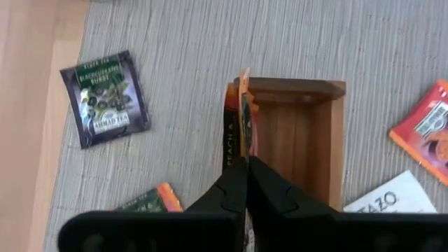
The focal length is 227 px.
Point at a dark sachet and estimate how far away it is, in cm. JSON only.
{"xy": [106, 99], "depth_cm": 20.4}
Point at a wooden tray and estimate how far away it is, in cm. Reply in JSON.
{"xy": [301, 133], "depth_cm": 19.4}
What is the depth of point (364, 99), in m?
0.20
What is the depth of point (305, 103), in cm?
18.4
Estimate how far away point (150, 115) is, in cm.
20.6
